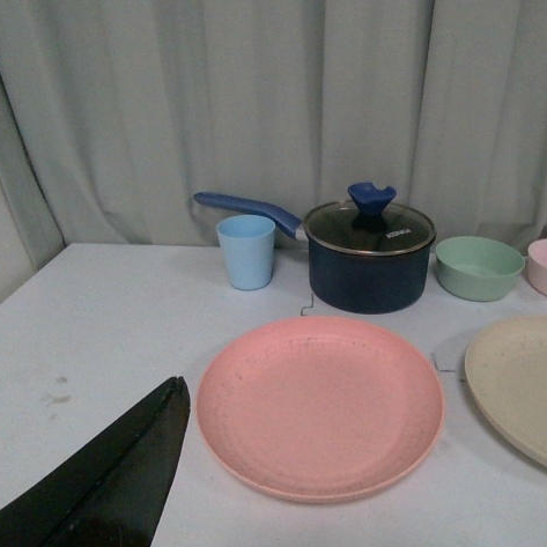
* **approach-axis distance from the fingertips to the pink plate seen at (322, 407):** 25 centimeters
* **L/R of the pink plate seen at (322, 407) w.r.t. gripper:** left
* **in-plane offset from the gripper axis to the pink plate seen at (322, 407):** left: 1 centimeter, then down: 25 centimeters
